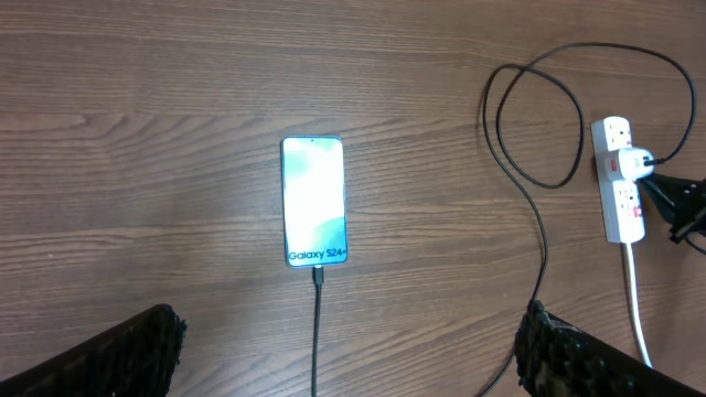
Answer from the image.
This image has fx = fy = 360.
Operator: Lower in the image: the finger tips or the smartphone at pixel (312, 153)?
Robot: The finger tips are lower in the image.
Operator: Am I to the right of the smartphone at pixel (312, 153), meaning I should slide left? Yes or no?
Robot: Yes.
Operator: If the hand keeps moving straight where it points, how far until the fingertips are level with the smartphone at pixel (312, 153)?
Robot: Looking down the gripper's axis, the fingertips are behind the smartphone at pixel (312, 153) by 0.355 metres.
